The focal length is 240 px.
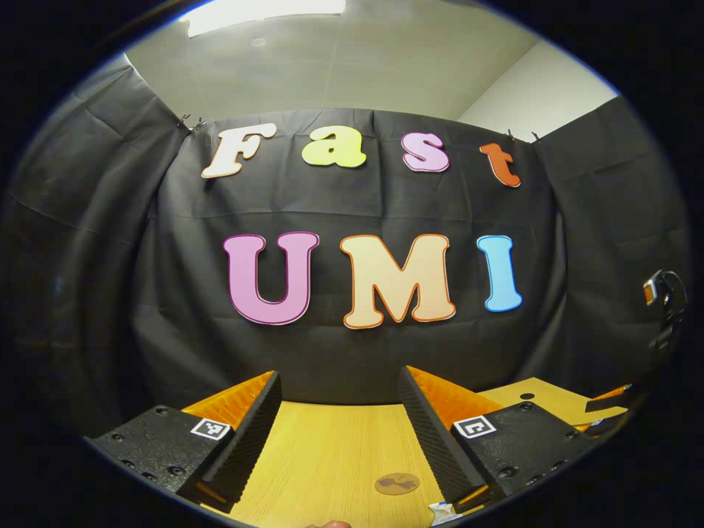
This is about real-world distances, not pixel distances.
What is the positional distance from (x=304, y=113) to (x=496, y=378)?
1.52 meters

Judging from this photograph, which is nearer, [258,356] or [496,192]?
[258,356]

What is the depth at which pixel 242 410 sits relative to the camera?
8.6 centimetres

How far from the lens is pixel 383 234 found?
2.362 feet

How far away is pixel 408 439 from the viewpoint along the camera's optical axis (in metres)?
0.42

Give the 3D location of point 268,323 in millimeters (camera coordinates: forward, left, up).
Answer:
(646, 249, -202)

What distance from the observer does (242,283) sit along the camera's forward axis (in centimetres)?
65.1

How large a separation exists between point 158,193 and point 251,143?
47.4 cm

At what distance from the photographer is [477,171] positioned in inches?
31.18

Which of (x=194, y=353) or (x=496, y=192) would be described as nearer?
(x=194, y=353)

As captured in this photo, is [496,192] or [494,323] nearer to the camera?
[494,323]

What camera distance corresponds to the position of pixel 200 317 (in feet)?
2.08

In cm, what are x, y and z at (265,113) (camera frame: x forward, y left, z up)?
(88.6, 42.2, 86.2)

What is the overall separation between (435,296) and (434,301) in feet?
0.05

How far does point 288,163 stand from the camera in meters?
0.78

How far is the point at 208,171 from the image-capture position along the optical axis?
0.78m

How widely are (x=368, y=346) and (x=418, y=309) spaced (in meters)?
0.20

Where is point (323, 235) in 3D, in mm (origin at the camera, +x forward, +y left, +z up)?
(705, 88, 100)

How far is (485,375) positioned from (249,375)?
2.699 feet

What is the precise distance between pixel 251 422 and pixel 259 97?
227.2 cm

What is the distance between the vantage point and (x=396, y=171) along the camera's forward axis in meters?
0.79
